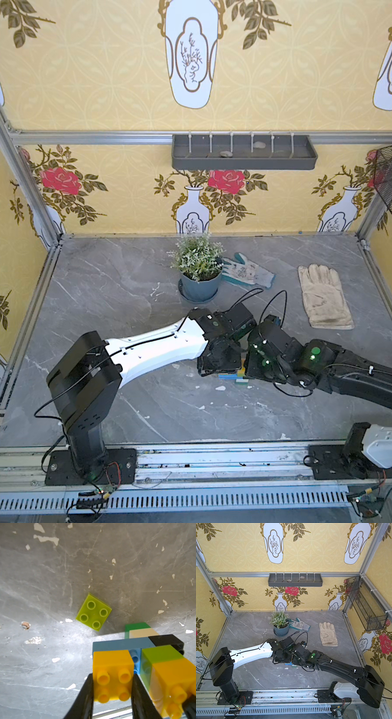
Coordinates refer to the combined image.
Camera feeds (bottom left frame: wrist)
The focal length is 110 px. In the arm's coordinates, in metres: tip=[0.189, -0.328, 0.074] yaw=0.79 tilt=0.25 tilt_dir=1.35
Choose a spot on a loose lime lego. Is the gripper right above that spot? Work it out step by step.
Loose lime lego: pixel (94, 612)
Going straight down, the gripper lands at: (110, 681)
Gap right in the picture ≈ -0.008 m
Gap up in the picture ≈ 0.045 m
Picture right, in the arm's axes = (cos(yaw), sin(yaw)) = (cos(0.79), sin(0.79)) = (0.704, 0.710)
Picture up, in the arm's axes = (-sin(yaw), cos(yaw)) = (-0.710, 0.704)
Move = gap right · picture right + gap up · picture up = -0.008 · (0.704, 0.710) + 0.045 · (-0.710, 0.704) = (-0.038, 0.026) m
New position = tip + move = (0.189, -0.328) + (-0.038, 0.026) = (0.151, -0.302) m
Distance to move = √((-0.038)² + 0.026²) = 0.046 m
Lined up (within 0.02 m)? 0.046 ≥ 0.02, so no
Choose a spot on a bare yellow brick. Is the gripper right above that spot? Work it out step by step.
Bare yellow brick: pixel (112, 662)
Going straight down, the gripper lands at: (110, 681)
Gap right in the picture ≈ 0.001 m
Gap up in the picture ≈ 0.021 m
Picture right, in the arm's axes = (cos(yaw), sin(yaw)) = (cos(0.79), sin(0.79)) = (0.704, 0.710)
Picture up, in the arm's axes = (-sin(yaw), cos(yaw)) = (-0.710, 0.704)
Move = gap right · picture right + gap up · picture up = 0.001 · (0.704, 0.710) + 0.021 · (-0.710, 0.704) = (-0.014, 0.015) m
New position = tip + move = (0.189, -0.328) + (-0.014, 0.015) = (0.175, -0.313) m
Distance to move = √((-0.014)² + 0.015²) = 0.021 m
Lined up (within 0.02 m)? 0.021 ≥ 0.02, so no
